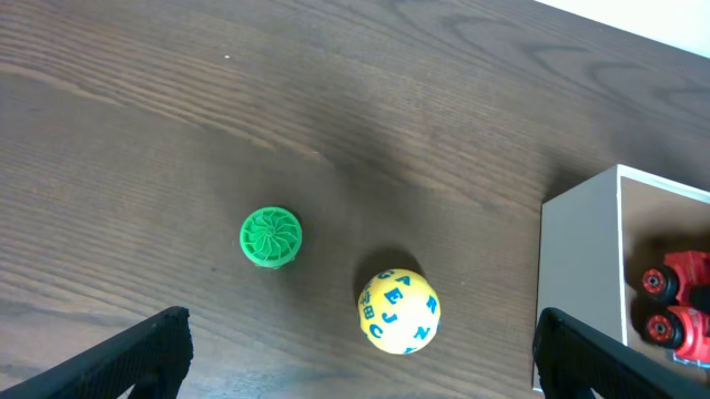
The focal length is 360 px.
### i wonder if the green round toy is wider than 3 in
No.

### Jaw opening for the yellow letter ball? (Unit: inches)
About 2.5 in.

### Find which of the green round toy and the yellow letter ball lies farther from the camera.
The green round toy.

